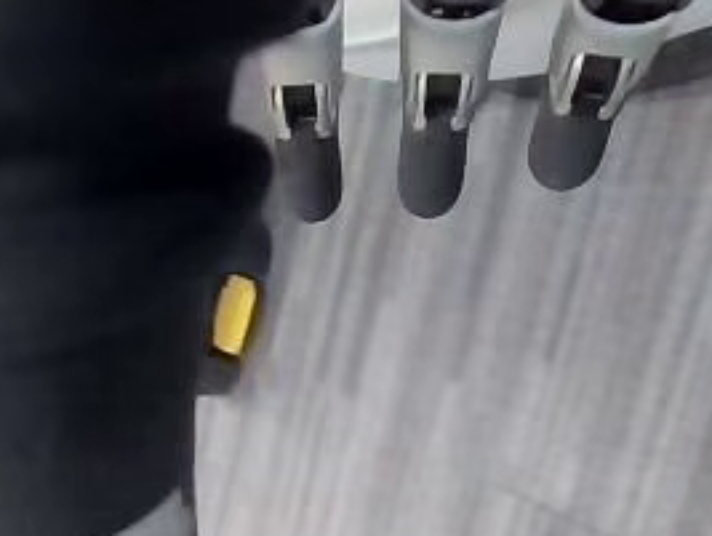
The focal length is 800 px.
Compare the depth of the surface at <662, 526> and the surface at <316, 268>; which is closer to the camera?
Answer:
The surface at <662, 526> sits closer.
quick check: the surface at <345, 318> or the surface at <550, 484> closer to cam?
Answer:
The nearer one is the surface at <550, 484>.
Which has more distance from the camera: the surface at <441, 22> or the surface at <502, 489>?
Answer:
It would be the surface at <502, 489>.
Work out how far the surface at <566, 81> is from the camera's viewpoint.
Answer:
I'd say 129mm.
